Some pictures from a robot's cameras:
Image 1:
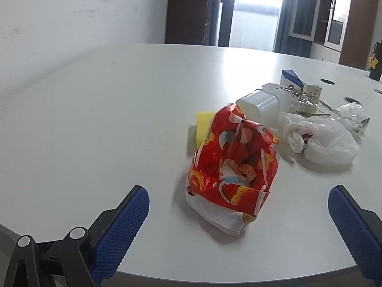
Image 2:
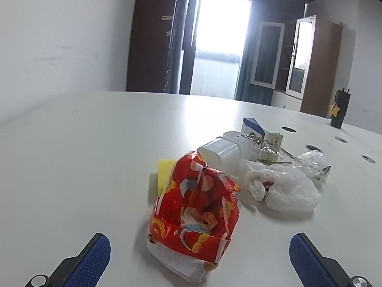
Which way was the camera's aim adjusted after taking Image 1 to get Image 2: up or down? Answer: Up.
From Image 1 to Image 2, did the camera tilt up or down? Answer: Up.
